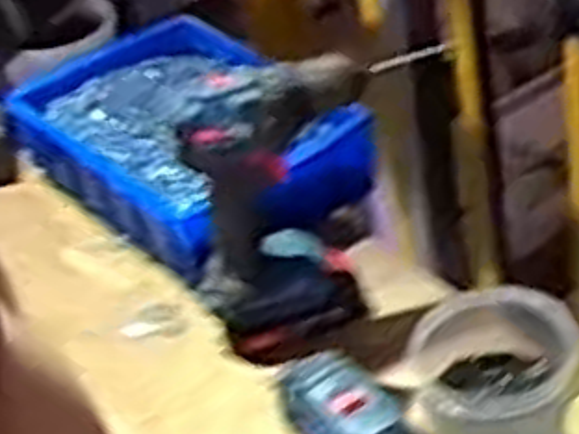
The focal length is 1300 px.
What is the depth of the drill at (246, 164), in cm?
103.5
